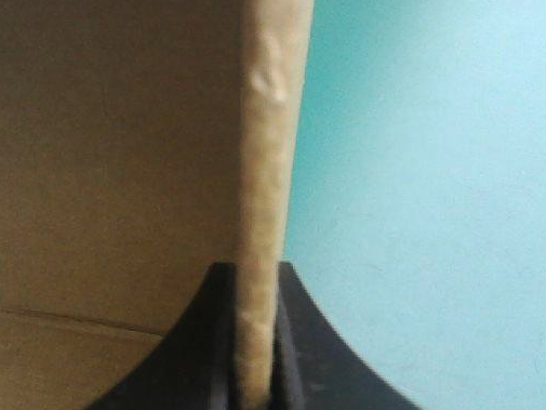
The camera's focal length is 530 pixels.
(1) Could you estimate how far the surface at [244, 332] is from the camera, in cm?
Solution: ~9.5 centimetres
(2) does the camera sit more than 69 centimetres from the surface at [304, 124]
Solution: No
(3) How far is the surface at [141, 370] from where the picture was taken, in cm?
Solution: ~7.8 centimetres
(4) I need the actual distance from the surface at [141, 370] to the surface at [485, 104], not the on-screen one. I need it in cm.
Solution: ~28.1 centimetres
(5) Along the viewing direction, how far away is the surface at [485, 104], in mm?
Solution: ~309 millimetres
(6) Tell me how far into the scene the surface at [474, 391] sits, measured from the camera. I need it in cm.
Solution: ~22.4 centimetres
